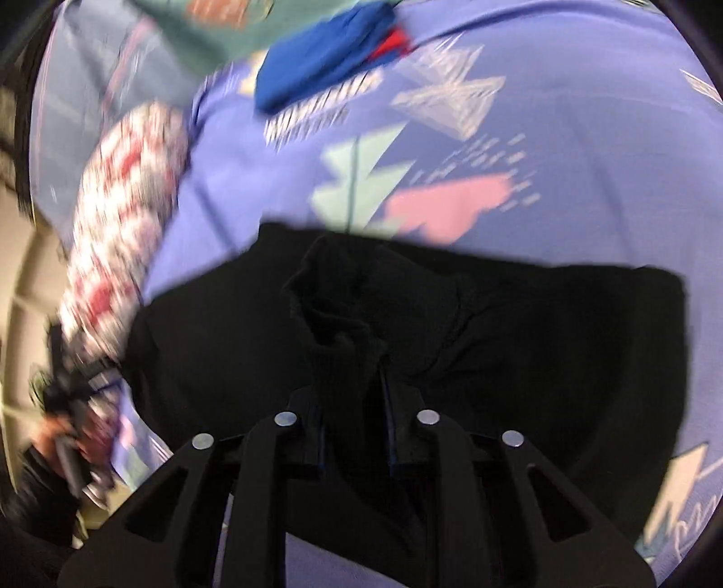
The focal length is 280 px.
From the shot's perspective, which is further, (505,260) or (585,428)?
(505,260)

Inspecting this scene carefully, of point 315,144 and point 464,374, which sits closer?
point 464,374

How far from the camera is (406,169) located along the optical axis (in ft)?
0.670

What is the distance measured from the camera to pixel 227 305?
21.8 cm

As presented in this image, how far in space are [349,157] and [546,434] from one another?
26.0cm

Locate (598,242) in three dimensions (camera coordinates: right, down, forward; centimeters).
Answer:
(14.5, -3.4, 12.3)

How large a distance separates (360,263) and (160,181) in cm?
50.7

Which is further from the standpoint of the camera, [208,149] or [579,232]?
[208,149]

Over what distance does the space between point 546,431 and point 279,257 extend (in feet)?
0.705

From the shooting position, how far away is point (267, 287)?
208 mm

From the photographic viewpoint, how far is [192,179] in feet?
1.346

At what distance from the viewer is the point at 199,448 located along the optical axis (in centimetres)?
6.1

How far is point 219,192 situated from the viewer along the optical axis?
1.106 feet

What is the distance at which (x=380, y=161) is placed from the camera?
21.8 centimetres

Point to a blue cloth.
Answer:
(326, 54)

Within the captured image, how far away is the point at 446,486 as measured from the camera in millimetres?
51

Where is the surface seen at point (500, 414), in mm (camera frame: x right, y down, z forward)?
(72, 60, 122)

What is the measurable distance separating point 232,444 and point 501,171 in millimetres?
216
